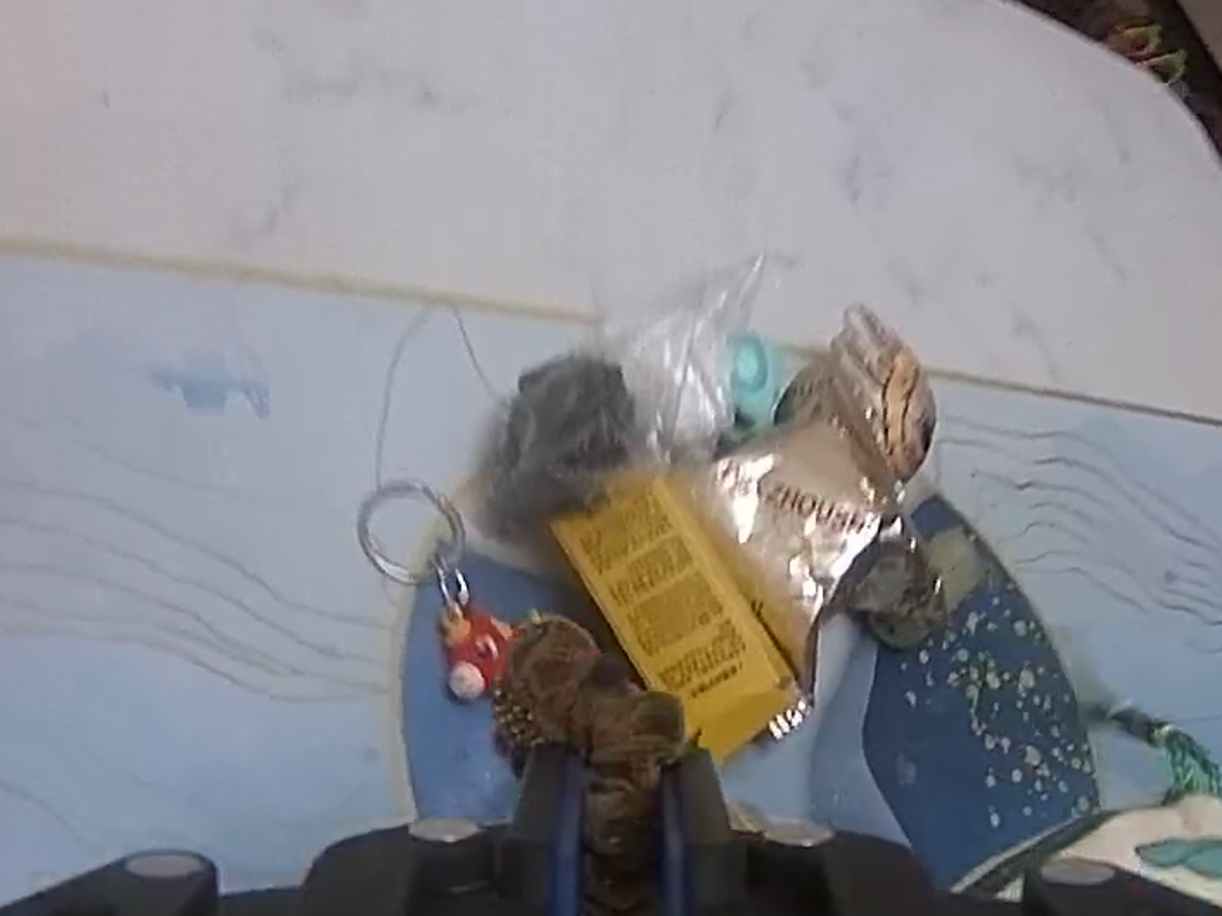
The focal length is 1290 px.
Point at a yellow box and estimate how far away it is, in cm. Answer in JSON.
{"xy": [642, 553], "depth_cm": 33.6}
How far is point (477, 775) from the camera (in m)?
0.318
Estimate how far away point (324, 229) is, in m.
0.383
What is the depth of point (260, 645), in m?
0.309
